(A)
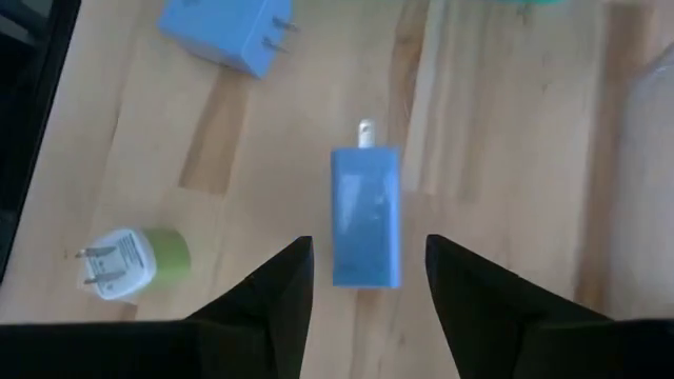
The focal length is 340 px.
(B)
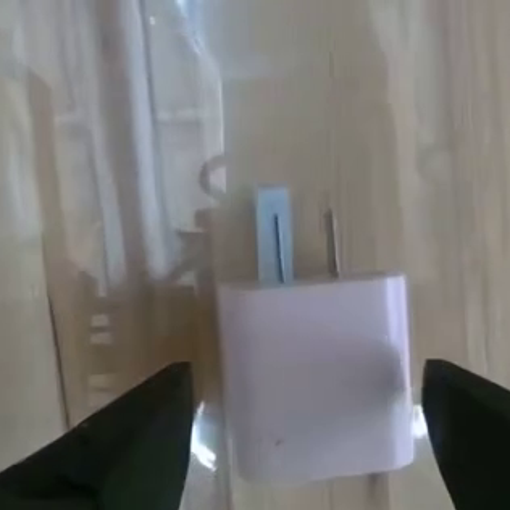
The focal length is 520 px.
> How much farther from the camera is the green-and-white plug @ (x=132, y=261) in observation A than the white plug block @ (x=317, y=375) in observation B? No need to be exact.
0.04 metres
